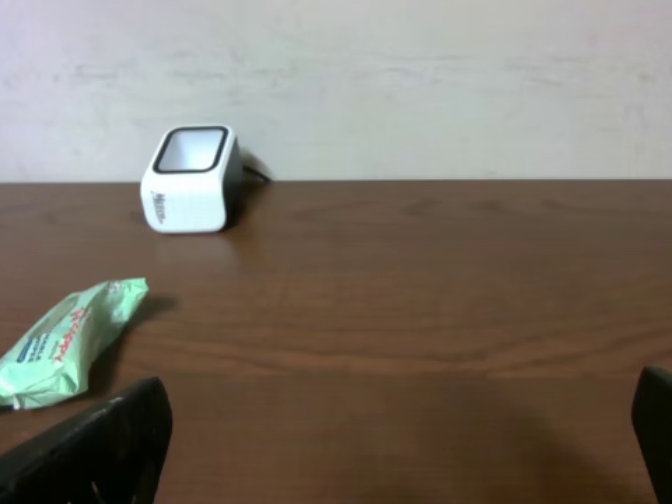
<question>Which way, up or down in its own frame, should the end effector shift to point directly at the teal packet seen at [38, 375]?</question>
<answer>Down</answer>
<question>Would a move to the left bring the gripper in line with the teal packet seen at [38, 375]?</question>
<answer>Yes</answer>
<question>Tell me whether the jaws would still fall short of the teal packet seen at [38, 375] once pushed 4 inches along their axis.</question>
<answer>Yes</answer>
